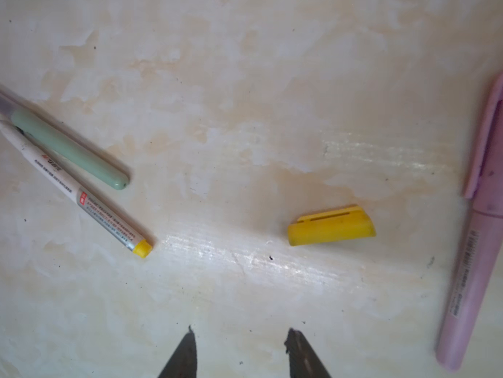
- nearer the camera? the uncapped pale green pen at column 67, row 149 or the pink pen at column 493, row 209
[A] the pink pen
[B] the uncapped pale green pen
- [A] the pink pen
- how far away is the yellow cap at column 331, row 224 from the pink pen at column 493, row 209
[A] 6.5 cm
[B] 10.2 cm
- [A] 6.5 cm
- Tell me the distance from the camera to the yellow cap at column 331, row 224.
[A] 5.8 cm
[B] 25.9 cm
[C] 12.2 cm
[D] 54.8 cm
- [C] 12.2 cm
